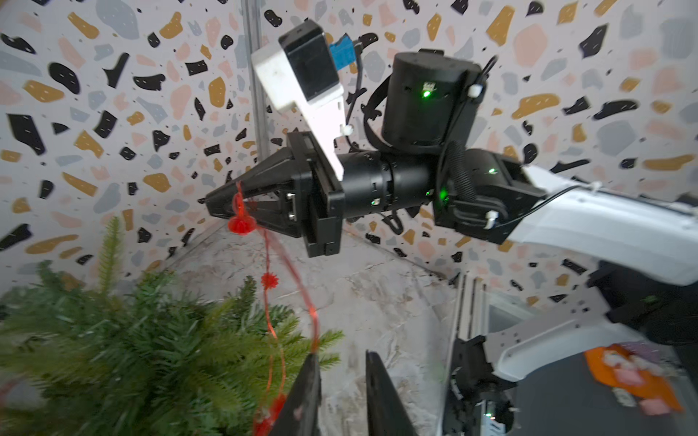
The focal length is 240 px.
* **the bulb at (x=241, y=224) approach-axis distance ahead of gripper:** 12 cm
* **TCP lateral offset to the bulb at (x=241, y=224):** 8 cm to the left
